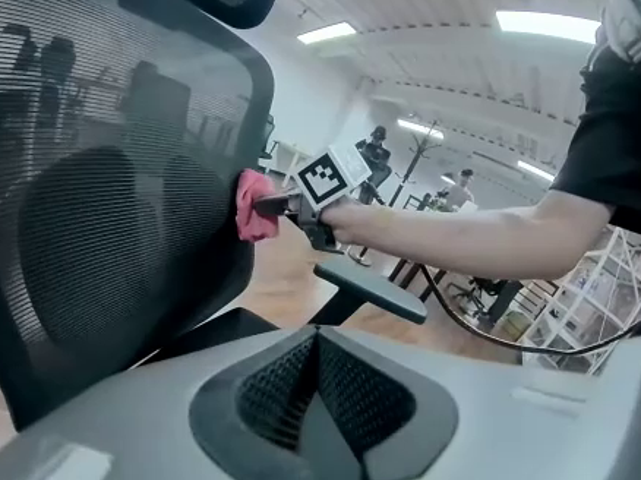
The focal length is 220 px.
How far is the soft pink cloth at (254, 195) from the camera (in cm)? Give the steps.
Real size ≈ 12.3 cm
Edges: (253, 169), (258, 241)
Apparent size = √((258 − 253)² + (241 − 169)²) = 72 px
Depth = focal length × real size / apparent size = 220 × 12.3 / 72 = 37.6 cm
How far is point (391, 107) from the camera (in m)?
4.476
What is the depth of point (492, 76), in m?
2.028
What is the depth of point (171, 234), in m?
0.249
